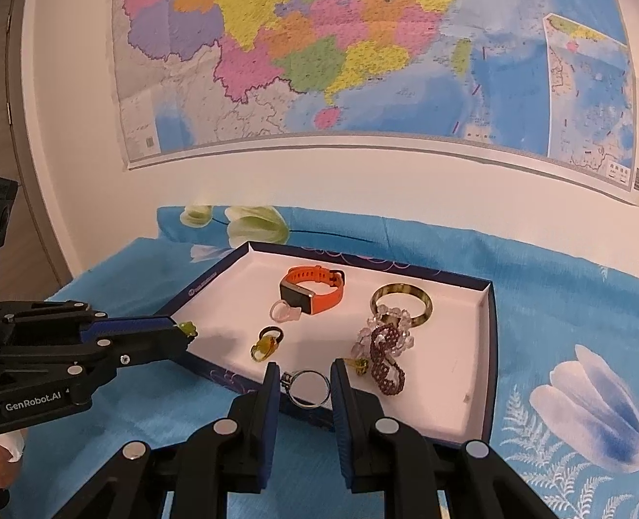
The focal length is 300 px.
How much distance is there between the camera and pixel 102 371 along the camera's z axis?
0.327ft

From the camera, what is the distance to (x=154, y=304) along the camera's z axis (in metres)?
0.323

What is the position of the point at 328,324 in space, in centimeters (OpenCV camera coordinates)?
(0.9, 6.1, 27.6)

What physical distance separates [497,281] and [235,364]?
313mm

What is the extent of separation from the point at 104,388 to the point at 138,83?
22.69 inches

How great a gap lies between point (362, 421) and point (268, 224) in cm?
40.0

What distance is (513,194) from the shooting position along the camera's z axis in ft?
0.990

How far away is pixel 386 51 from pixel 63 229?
1.374 metres

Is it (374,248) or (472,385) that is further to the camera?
(374,248)

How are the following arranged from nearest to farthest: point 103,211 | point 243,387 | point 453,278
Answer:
point 243,387
point 453,278
point 103,211

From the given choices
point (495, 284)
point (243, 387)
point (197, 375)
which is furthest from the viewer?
point (495, 284)

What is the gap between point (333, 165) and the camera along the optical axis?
393mm

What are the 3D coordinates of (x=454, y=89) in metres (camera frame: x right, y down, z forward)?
(0.155, -0.200, 0.279)

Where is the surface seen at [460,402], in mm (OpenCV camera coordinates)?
(108, 103, 188)

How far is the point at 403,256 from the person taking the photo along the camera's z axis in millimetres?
372

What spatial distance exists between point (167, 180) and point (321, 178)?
34.1 centimetres

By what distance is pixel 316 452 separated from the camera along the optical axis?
0.544ft

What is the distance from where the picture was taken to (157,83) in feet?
1.437

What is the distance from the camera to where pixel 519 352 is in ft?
0.719

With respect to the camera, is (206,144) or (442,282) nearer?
(442,282)

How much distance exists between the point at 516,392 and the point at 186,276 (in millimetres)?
401

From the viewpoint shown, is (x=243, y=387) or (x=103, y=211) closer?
(x=243, y=387)

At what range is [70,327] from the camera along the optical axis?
0.422ft
